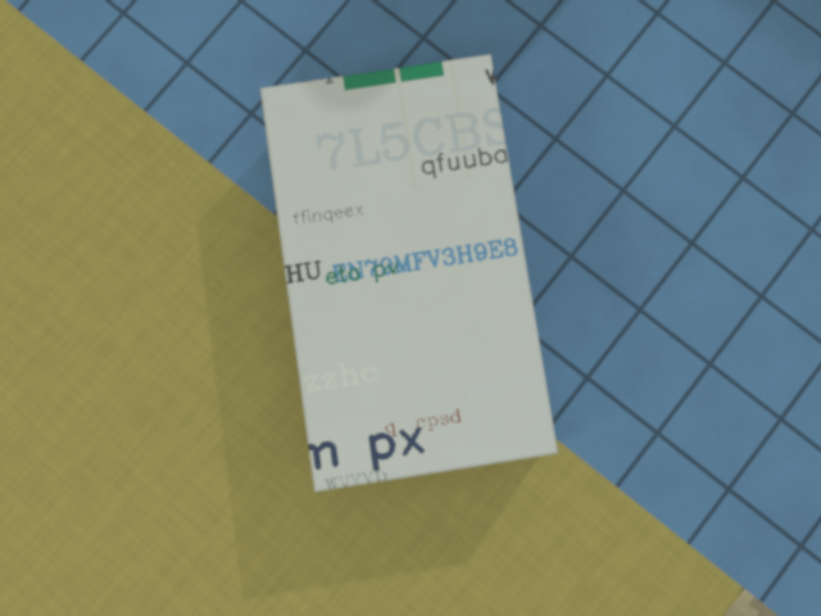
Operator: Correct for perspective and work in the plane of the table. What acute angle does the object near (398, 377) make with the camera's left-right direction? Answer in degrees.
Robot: 81
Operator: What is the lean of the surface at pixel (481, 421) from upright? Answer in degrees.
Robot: 90
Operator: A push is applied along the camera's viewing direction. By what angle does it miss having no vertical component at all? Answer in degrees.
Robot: 82
